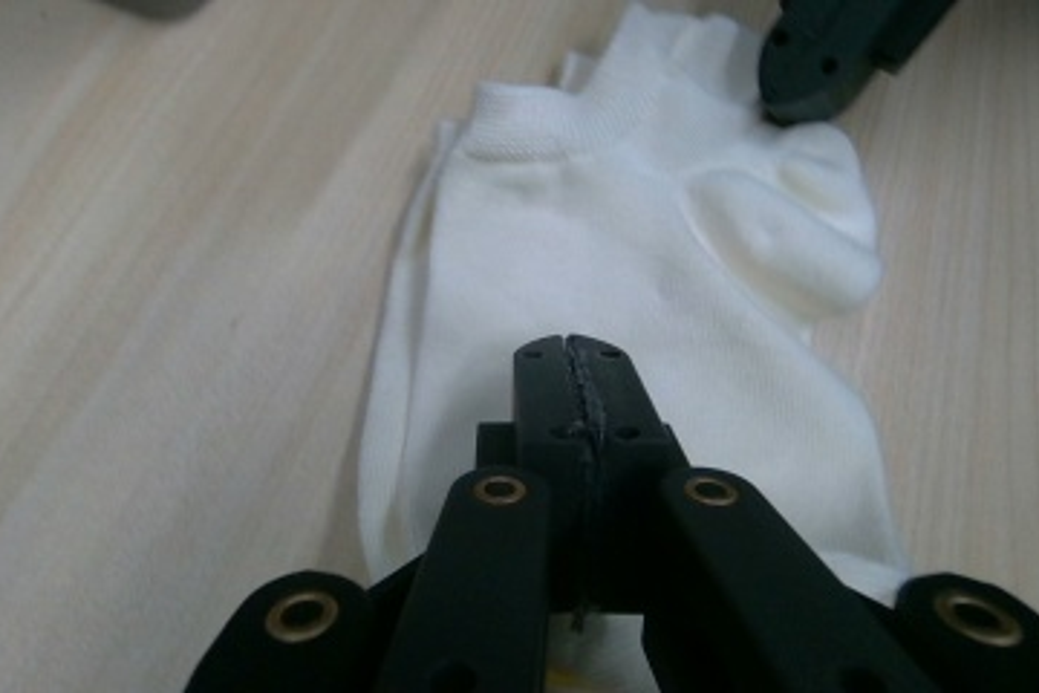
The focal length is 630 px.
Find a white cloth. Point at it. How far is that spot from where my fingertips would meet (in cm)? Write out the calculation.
Where the fingertips would meet: at (564, 388), depth ≈ 11.4 cm
White cloth: at (636, 220), depth ≈ 11.1 cm
Forward = object depth - fingertip depth = 11.1 - 11.4 = -0.3 cm
Right of the fingertips ≈ 1.3 cm
Down from the fingertips ≈ -3.0 cm
Straight-line distance = √(forward² + right² + down²) = √((-0.3)² + 1.3² + (-3.0)²) = 3.3 cm
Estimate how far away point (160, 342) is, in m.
0.12
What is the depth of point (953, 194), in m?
0.16
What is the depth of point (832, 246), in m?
0.12
